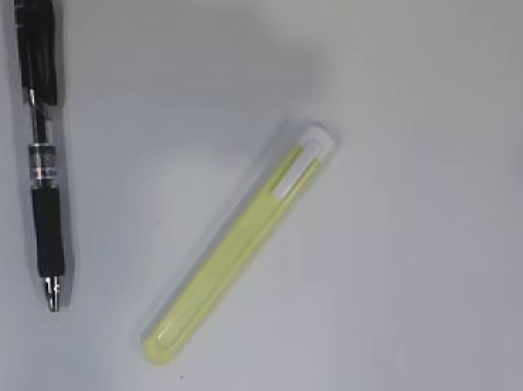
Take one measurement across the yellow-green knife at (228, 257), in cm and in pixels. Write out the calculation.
Real size ≈ 12.9 cm
Edge pixels: (149, 360), (326, 130)
Size in the image = sqrt((326 - 149)^2 + (360 - 130)^2) = 290 px
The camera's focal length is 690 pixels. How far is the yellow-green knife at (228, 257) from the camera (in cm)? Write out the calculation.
Depth = focal length * real size / size in the image = 690 * 12.9 / 290 = 30.7 cm
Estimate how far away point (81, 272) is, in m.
0.313
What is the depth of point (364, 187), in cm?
31.6
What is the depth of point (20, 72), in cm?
29.9
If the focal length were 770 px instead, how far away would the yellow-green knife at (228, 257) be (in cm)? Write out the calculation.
Depth = focal length * real size / size in the image = 770 * 12.9 / 290 = 34.3 cm
